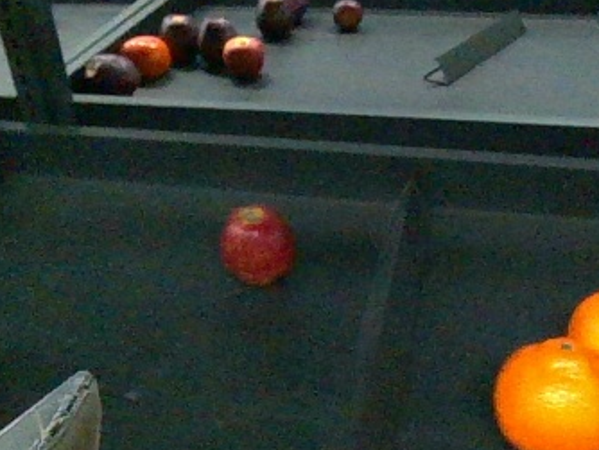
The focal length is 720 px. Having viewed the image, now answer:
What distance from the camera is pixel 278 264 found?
30.20 inches

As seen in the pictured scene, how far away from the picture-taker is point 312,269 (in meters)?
0.804

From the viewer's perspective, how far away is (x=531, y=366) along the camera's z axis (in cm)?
54.5

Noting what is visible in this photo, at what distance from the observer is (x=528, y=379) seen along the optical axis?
0.540m

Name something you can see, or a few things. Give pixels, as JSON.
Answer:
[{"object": "divider", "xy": [381, 323]}]

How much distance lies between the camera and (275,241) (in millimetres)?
766

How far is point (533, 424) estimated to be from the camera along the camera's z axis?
52.7 centimetres
